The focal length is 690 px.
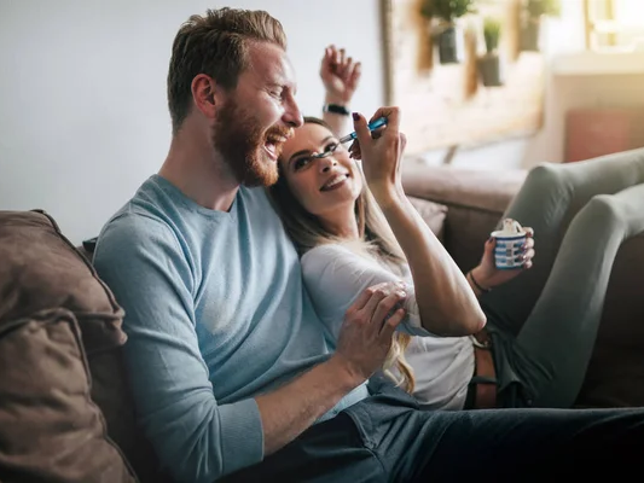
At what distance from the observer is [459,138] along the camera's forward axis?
2573 mm

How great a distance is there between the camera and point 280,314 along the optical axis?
109 cm

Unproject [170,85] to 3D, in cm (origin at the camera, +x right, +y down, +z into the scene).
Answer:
(-24, -25, 111)

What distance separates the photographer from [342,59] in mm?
1508

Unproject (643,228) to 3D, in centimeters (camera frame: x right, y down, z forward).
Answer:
(72, -3, 155)

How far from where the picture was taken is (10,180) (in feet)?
3.95

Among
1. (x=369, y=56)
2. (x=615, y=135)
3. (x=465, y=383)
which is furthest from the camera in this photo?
(x=615, y=135)

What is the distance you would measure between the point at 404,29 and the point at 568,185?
2.80ft

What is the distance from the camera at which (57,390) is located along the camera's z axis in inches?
29.6

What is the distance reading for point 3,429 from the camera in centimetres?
70

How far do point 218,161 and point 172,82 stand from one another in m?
0.15

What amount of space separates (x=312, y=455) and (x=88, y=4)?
912 millimetres

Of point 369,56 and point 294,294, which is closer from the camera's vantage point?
point 294,294

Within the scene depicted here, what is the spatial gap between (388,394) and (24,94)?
812mm

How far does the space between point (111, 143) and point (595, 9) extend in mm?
2509

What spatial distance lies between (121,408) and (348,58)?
0.91 metres

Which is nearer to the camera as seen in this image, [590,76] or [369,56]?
[369,56]

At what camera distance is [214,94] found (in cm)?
107

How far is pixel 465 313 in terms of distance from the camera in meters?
1.07

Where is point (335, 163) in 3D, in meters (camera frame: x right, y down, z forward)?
(0.02, -0.14, 1.27)

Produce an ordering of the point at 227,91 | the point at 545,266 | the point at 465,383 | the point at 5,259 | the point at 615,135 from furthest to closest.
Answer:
the point at 615,135
the point at 545,266
the point at 465,383
the point at 227,91
the point at 5,259

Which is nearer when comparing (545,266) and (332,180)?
(332,180)
